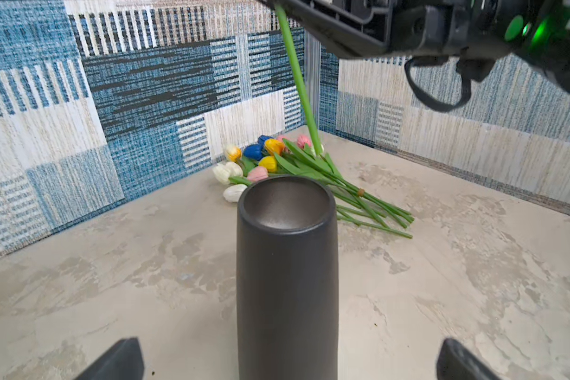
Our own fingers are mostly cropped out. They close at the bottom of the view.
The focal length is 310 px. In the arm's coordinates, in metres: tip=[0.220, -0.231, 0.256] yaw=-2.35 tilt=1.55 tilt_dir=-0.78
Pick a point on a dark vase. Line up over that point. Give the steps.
Dark vase: at (286, 293)
Where the gripper would land: below the picture
Offset right in the picture ≈ 0.000 m
Offset up in the picture ≈ 0.091 m
Picture right, in the arm's axes = (cos(yaw), sin(yaw)) = (cos(-2.35), sin(-2.35)) = (-0.703, -0.711)
Picture up, in the arm's axes = (-sin(yaw), cos(yaw)) = (0.711, -0.703)
Move = offset right × picture right + offset up × picture up = 0.000 × (-0.703, -0.711) + 0.091 × (0.711, -0.703) = (0.065, -0.064) m
Target = tip + move = (0.220, -0.231) + (0.065, -0.064) = (0.285, -0.295) m
Length of the move = √(0.065² + (-0.064)²) = 0.091 m
Lined up already (within 0.02 m)? 0.091 ≥ 0.02, so no
